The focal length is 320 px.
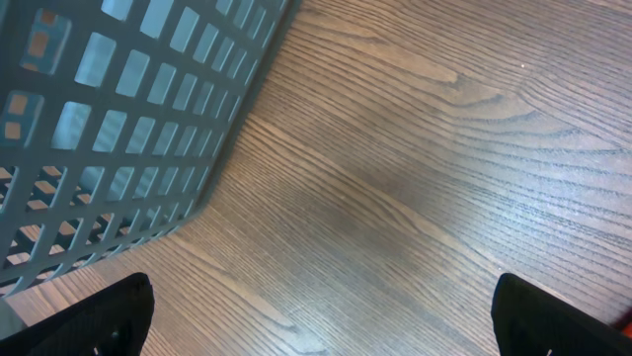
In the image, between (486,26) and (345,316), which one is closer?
(486,26)

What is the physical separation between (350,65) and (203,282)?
0.283 metres

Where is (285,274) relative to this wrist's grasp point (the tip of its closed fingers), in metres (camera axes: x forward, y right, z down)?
(0.236, -0.031, 0.064)

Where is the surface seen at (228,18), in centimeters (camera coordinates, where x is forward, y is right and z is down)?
(22.4, -6.2, -11.3)

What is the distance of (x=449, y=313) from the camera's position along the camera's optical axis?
0.922ft

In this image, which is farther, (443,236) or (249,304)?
(249,304)

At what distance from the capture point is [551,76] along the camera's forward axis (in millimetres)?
258

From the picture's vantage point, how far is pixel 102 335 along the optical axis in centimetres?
7.8

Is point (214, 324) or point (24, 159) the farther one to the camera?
point (214, 324)

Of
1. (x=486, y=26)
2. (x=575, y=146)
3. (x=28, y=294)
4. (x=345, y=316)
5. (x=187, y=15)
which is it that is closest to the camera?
(x=187, y=15)

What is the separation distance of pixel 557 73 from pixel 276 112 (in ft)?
0.820

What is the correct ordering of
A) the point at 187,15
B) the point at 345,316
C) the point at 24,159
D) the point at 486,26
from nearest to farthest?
the point at 24,159 → the point at 187,15 → the point at 486,26 → the point at 345,316

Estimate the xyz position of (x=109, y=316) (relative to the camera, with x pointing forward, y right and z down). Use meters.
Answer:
(0.079, -0.052, 0.034)

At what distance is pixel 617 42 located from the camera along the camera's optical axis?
0.804 feet

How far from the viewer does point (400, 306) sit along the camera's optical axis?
29.4cm

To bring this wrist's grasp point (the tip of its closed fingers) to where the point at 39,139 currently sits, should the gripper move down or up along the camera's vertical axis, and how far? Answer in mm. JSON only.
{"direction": "up", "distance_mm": 53}

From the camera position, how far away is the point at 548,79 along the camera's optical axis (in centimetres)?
25.9

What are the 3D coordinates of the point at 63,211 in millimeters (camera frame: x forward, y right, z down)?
(184, -147, 18)

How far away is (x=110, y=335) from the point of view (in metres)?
0.082

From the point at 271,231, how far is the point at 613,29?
0.338 meters

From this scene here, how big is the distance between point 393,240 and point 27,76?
0.272 metres

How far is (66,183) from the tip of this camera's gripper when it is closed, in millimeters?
164

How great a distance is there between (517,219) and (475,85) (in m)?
0.119

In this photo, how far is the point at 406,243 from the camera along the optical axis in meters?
0.293

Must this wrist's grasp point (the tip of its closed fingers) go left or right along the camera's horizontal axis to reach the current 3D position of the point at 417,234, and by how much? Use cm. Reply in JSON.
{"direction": "right", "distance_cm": 9.2}

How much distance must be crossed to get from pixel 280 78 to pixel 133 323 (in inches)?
11.27

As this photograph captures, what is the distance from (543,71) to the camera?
26.0 centimetres
